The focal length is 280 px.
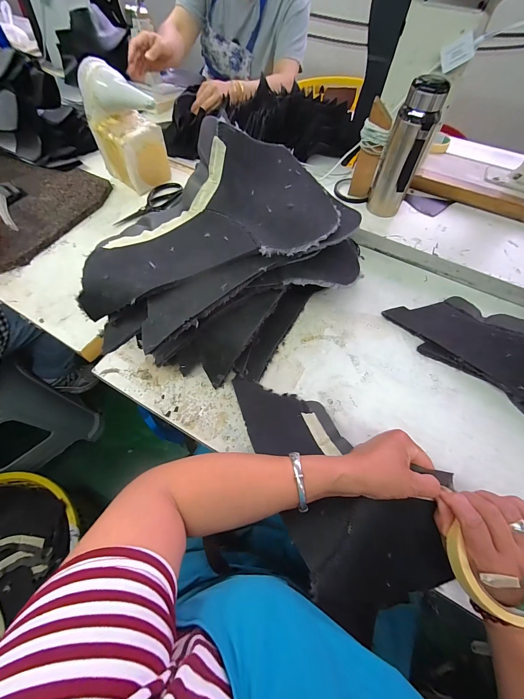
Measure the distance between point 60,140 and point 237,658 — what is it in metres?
1.019

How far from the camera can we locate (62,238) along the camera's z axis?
0.601m

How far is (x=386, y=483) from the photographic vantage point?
29.0 centimetres

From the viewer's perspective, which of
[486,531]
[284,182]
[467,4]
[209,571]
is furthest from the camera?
[467,4]

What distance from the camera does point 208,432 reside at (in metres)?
0.443

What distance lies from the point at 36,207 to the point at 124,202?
18.3 cm

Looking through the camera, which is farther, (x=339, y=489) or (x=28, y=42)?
(x=28, y=42)

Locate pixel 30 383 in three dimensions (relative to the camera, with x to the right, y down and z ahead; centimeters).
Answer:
(-69.1, 10.2, 84.8)

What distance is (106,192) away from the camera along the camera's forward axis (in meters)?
0.663

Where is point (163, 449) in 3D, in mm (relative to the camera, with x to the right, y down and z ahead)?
(-386, 394, 1117)

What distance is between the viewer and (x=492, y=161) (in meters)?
0.710

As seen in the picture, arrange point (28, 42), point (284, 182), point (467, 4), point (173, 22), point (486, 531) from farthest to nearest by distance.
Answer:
1. point (28, 42)
2. point (173, 22)
3. point (467, 4)
4. point (284, 182)
5. point (486, 531)

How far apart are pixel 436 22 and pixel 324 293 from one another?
21.97 inches

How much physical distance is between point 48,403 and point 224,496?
914 millimetres

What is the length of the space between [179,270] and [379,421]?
381mm

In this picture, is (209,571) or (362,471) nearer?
(362,471)

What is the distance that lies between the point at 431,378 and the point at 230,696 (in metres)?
0.478

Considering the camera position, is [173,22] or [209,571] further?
[173,22]

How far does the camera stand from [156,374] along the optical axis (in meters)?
0.490

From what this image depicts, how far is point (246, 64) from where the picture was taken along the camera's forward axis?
96.6 cm

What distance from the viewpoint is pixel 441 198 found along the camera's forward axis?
0.669m

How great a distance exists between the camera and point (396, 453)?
30.4 cm

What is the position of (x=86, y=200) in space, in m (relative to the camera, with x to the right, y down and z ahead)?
(-0.399, -0.339, 0.645)
